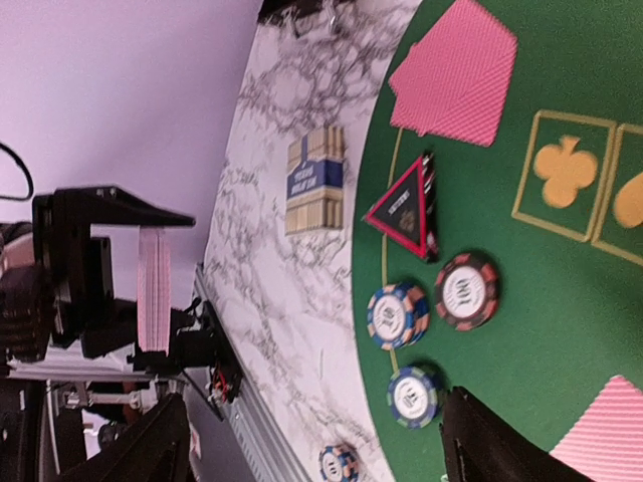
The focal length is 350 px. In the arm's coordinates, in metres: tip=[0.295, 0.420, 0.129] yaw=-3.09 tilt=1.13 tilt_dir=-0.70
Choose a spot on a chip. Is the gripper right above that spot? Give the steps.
Chip: at (467, 290)
Where the gripper would land: (498, 362)
Gap right in the picture ≈ -0.013 m
Gap up in the picture ≈ 0.039 m
Picture right, in the arm's axes = (cos(yaw), sin(yaw)) = (cos(-3.09), sin(-3.09)) = (-0.999, -0.052)
Picture up, in the arm's axes = (-sin(yaw), cos(yaw)) = (0.052, -0.999)
Move = gap right · picture right + gap up · picture up = -0.013 · (-0.999, -0.052) + 0.039 · (0.052, -0.999) = (0.015, -0.038) m
New position = tip + move = (0.295, 0.420) + (0.015, -0.038) = (0.310, 0.382) m
Length of the move = √(0.015² + (-0.038)²) = 0.041 m
Lined up (within 0.02 m)? 0.041 ≥ 0.02, so no
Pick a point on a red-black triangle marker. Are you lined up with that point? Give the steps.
Red-black triangle marker: at (403, 213)
Where the gripper would land: (498, 362)
Gap right in the picture ≈ -0.052 m
Gap up in the picture ≈ 0.090 m
Picture right, in the arm's axes = (cos(yaw), sin(yaw)) = (cos(-3.09), sin(-3.09)) = (-0.999, -0.052)
Picture up, in the arm's axes = (-sin(yaw), cos(yaw)) = (0.052, -0.999)
Move = gap right · picture right + gap up · picture up = -0.052 · (-0.999, -0.052) + 0.090 · (0.052, -0.999) = (0.057, -0.087) m
New position = tip + move = (0.295, 0.420) + (0.057, -0.087) = (0.352, 0.333) m
Length of the move = √(0.057² + (-0.087)²) = 0.104 m
Lined up (within 0.02 m)? 0.104 ≥ 0.02, so no
